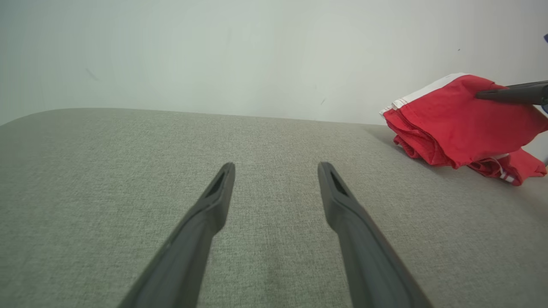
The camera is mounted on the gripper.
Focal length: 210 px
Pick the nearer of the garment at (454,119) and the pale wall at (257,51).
Of the garment at (454,119) and the pale wall at (257,51), the camera is closer to the garment.
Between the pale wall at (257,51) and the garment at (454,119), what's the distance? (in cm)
The distance from the pale wall at (257,51) to the garment at (454,119) is 39.2 centimetres.
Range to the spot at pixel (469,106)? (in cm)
The camera sees the spot at pixel (469,106) at a depth of 28.8 centimetres.
